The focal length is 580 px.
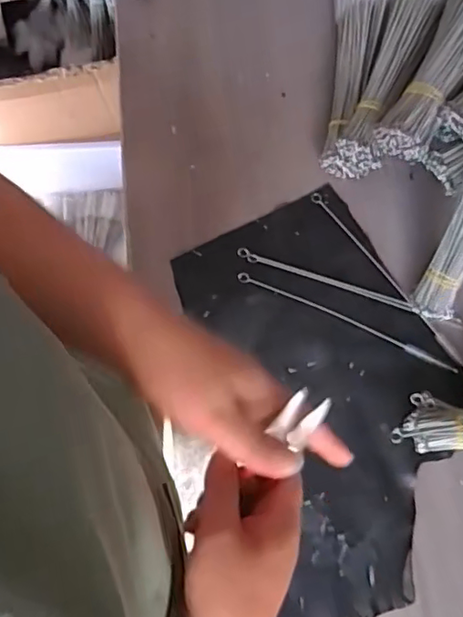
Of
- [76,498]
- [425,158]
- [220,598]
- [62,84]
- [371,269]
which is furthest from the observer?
[62,84]

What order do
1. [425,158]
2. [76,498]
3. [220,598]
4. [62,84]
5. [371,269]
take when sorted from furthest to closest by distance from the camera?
[62,84] > [371,269] > [425,158] > [220,598] > [76,498]

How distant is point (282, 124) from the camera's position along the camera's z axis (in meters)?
0.642

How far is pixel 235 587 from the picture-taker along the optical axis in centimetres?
32.6

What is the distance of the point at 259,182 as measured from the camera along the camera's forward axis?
63.6cm

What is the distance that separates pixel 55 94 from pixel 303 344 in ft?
2.148

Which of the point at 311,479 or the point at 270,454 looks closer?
the point at 270,454

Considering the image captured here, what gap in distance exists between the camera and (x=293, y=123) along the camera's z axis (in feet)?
2.103

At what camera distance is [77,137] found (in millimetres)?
1120

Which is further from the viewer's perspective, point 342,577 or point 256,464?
point 342,577

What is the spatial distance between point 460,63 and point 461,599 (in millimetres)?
499

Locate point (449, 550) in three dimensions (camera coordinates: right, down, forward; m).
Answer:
(0.204, 0.224, 0.553)

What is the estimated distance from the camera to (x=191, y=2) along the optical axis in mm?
681

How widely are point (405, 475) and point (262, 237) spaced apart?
0.898 ft

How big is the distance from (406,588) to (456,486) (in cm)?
10.3

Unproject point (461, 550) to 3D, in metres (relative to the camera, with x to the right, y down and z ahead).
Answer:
(0.215, 0.225, 0.552)

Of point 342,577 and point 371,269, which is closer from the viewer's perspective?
point 342,577

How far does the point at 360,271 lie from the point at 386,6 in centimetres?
28.3

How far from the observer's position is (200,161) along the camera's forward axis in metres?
0.633

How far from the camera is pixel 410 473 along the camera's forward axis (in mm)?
558

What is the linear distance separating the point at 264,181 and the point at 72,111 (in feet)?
1.800

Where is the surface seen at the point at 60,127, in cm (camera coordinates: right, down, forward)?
(-32.0, -34.2, 108.1)

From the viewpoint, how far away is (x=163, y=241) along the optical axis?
2.048 ft
